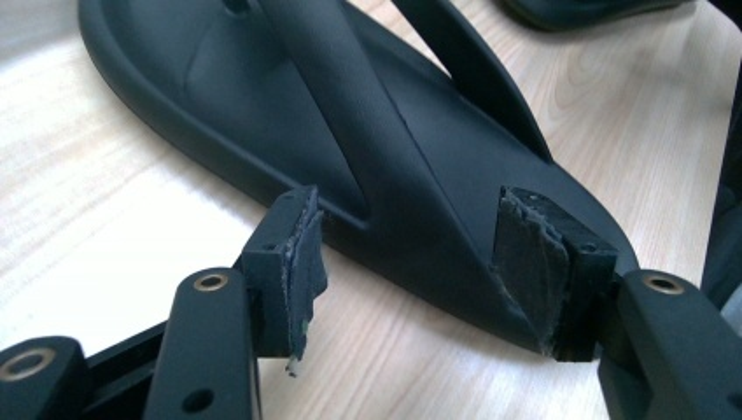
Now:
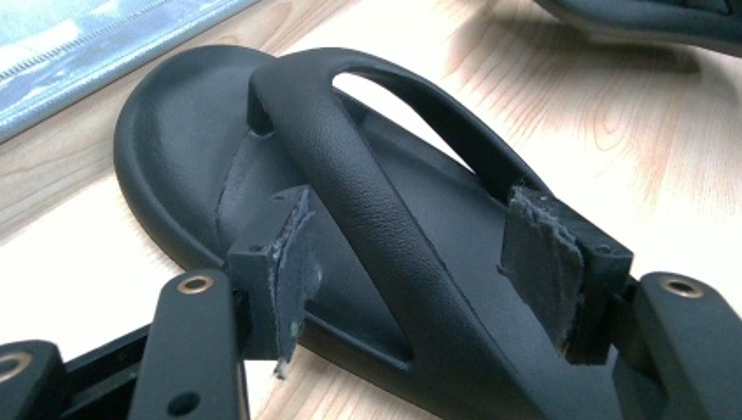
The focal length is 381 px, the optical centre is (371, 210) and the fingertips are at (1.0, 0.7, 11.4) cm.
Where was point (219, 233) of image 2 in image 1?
[187, 92]
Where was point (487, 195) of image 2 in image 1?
[458, 93]
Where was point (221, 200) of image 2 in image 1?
[191, 65]
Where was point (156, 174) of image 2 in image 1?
[124, 33]
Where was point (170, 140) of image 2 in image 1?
[140, 5]
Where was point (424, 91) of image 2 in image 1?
out of view
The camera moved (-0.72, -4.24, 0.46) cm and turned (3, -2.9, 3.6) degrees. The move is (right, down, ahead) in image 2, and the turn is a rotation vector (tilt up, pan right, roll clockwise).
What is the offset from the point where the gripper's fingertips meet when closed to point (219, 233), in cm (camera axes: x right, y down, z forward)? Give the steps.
Same point in image 1: (187, 92)
Lens distortion: small
Without the rotation = (187, 92) rotated by (-3, 2.9, -3.6) degrees = (206, 127)
Parallax in y = 127 − 233 = -106 px
Pixels from centre = 127 − 210 = -83 px
Depth = (focal length × move down − pixels from centre × move ahead) ÷ parallax = (381 × (-4.24) − (-83) × 0.46) ÷ (-106) = (-1615.44 − (-38.18)) ÷ (-106) = -1577.26 ÷ (-106) = 14.9 cm
Right of the camera = (x − centre x) × depth ÷ focal length = (219 − 371) × 14.9 ÷ 381 = -5.9 cm
Down from the camera = (y − centre y) × depth ÷ focal length = (233 − 210) × 14.9 ÷ 381 = 0.9 cm
Offset = (right, down, depth) − fingertips = (-5.9, 0.9, 14.9) − (1.0, 0.7, 11.4) = (-6.9, 0.2, 3.5) cm
Is that point where the fingertips would close? no
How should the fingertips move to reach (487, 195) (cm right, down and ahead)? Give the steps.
Same point in image 1: (458, 93)
Lens distortion: small
Without the rotation = (458, 93) rotated by (-3, 2.9, -3.6) degrees = (470, 107)
Parallax in y = 107 − 195 = -88 px
Pixels from centre = 107 − 210 = -103 px
Depth = (focal length × move down − pixels from centre × move ahead) ÷ parallax = (381 × (-4.24) − (-103) × 0.46) ÷ (-88) = (-1615.44 − (-47.38)) ÷ (-88) = -1568.06 ÷ (-88) = 17.8 cm
Right of the camera = (x − centre x) × depth ÷ focal length = (487 − 371) × 17.8 ÷ 381 = 5.4 cm
Down from the camera = (y − centre y) × depth ÷ focal length = (195 − 210) × 17.8 ÷ 381 = -0.7 cm
Offset = (right, down, depth) − fingertips = (5.4, -0.7, 17.8) − (1.0, 0.7, 11.4) = (4.4, -1.4, 6.4) cm
Is that point where the fingertips would close? no
